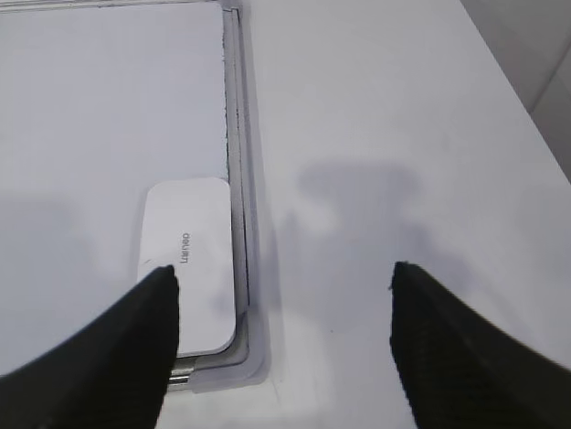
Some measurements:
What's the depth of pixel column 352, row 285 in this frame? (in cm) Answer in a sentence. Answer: Pixel column 352, row 285 lies at roughly 32.3 cm from the camera.
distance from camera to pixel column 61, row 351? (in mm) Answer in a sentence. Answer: Looking through the camera, pixel column 61, row 351 is about 80 mm away.
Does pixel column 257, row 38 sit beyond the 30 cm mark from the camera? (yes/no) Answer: yes
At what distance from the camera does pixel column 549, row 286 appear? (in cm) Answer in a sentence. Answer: In this image, the depth of pixel column 549, row 286 is roughly 32.4 cm.
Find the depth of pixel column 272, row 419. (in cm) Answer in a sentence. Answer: Along the camera's viewing axis, pixel column 272, row 419 is 27.5 cm out.
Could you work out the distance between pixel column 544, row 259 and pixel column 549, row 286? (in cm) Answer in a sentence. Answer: The straight-line distance between pixel column 544, row 259 and pixel column 549, row 286 is 2.2 cm.
